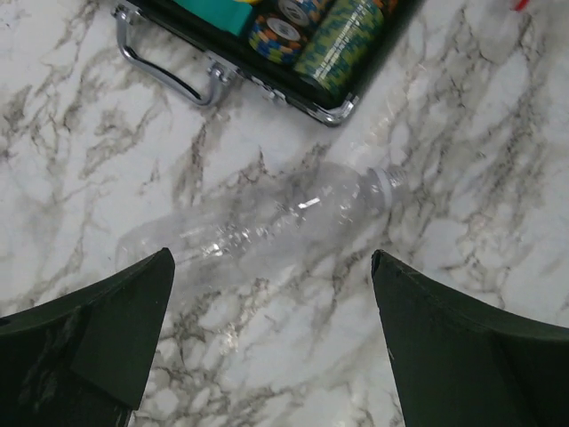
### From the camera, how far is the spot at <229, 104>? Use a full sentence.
From the viewpoint of this photo, the spot at <229, 104> is 29 cm away.

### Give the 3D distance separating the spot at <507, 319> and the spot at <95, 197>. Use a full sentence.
The actual distance between the spot at <507, 319> and the spot at <95, 197> is close to 32 cm.

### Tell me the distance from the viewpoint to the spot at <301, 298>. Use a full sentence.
In camera coordinates, the spot at <301, 298> has a depth of 28 cm.

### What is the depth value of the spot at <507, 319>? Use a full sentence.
The range from the camera to the spot at <507, 319> is 8 cm.

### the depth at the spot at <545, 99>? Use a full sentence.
The distance from the camera to the spot at <545, 99> is 27 cm.

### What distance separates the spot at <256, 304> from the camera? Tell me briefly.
The spot at <256, 304> is at a depth of 29 cm.

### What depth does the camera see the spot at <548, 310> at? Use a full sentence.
From the lens, the spot at <548, 310> is about 26 cm away.

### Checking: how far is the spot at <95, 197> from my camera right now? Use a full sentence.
The distance between the lens and the spot at <95, 197> is 31 cm.

